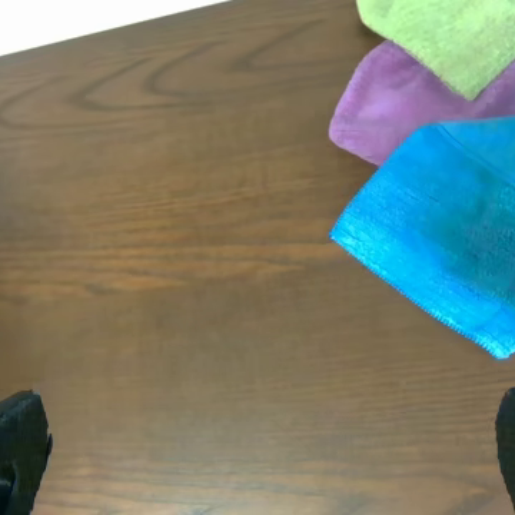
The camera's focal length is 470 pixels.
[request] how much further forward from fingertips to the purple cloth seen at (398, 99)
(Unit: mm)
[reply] That'd be 372 millimeters.
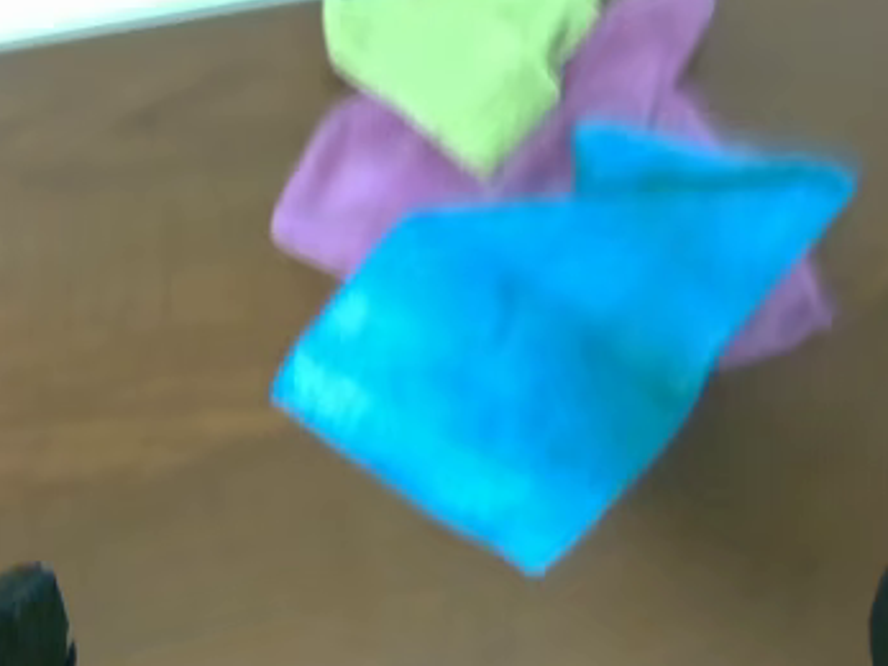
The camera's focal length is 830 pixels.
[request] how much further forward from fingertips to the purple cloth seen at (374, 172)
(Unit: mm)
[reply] That'd be 407 millimeters.
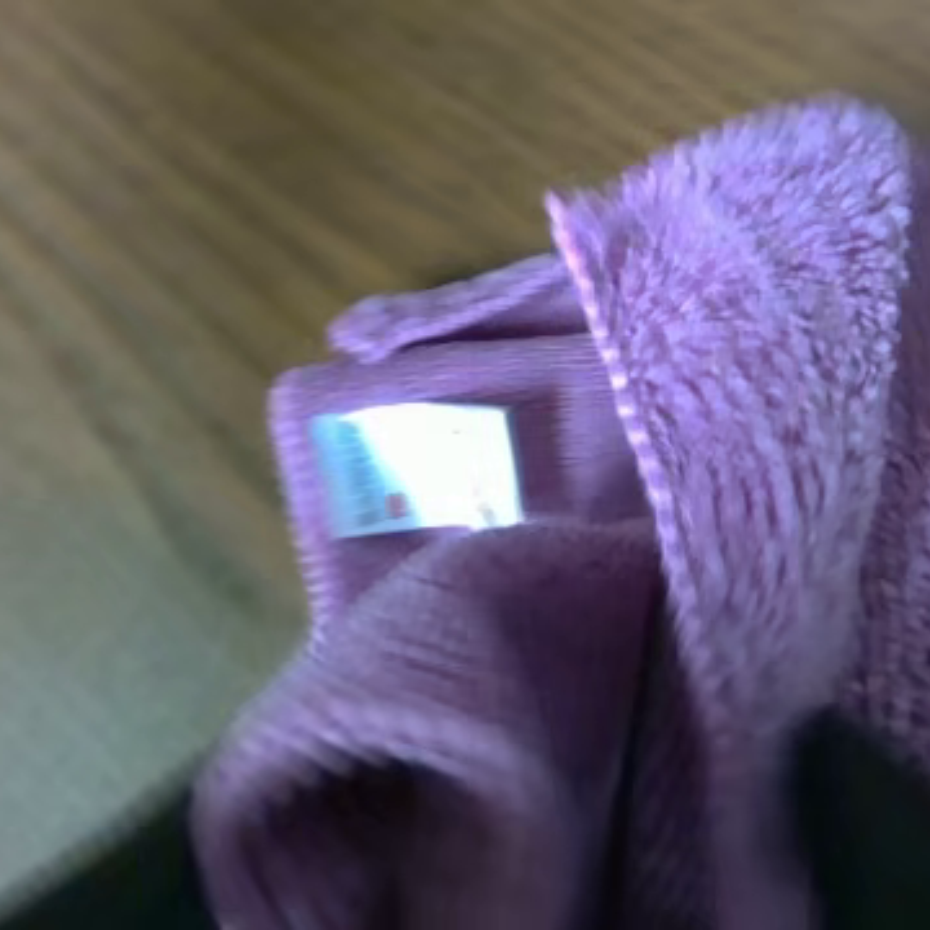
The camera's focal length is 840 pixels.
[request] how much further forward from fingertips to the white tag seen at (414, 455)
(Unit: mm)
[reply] That'd be 46 millimeters.
